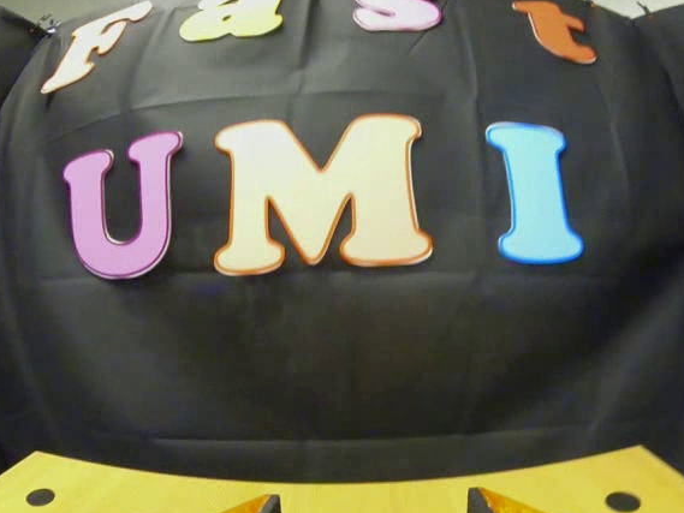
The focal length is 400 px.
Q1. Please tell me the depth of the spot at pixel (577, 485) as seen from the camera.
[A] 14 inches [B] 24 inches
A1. [A]

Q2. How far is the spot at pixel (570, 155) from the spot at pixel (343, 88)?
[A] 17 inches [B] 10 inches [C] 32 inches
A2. [A]

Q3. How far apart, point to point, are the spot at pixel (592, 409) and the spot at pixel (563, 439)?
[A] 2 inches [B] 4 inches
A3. [B]

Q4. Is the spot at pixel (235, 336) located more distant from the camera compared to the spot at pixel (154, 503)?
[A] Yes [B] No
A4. [A]

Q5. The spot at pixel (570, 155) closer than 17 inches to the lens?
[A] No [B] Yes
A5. [A]

